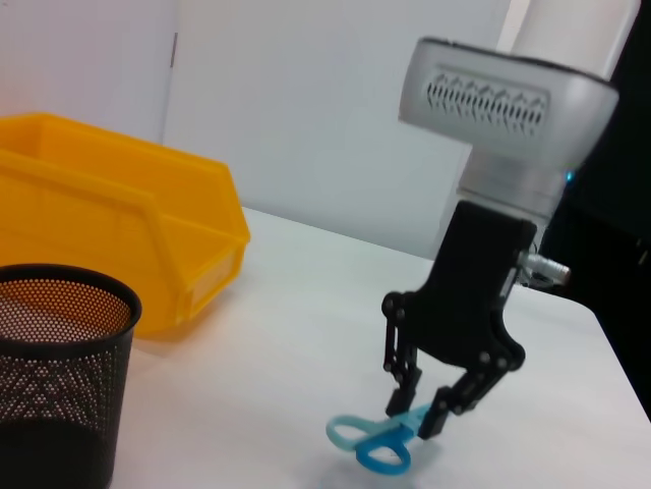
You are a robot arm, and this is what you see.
[request] What is the distance between the camera and the spot at pixel [160, 236] in inches? Answer in JSON.
[reply] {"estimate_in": 17.0}
[request] What depth does the camera see the spot at pixel [508, 36] at in inches? Answer in JSON.
[reply] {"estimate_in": 31.2}
[request] The spot at pixel [508, 36] and the spot at pixel [261, 400]: distance in inches? Answer in JSON.
[reply] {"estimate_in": 23.2}
